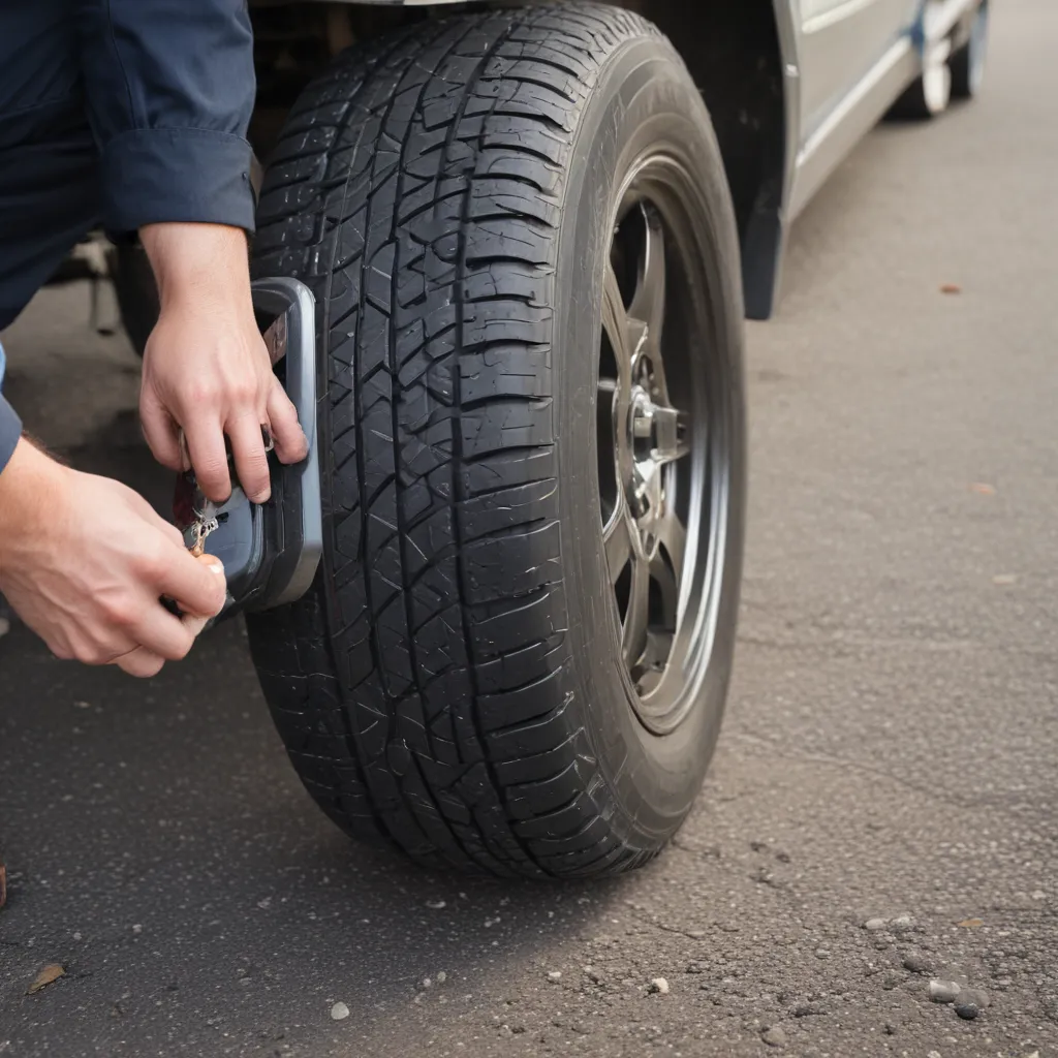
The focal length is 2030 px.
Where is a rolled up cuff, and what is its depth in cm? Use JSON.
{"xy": [177, 179], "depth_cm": 151.2}
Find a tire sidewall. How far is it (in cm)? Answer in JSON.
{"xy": [585, 241], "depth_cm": 155.8}
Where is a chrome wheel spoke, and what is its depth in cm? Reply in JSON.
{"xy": [651, 280], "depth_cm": 185.8}
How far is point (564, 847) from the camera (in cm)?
161.2
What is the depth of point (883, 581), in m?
2.299
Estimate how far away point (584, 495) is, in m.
1.541
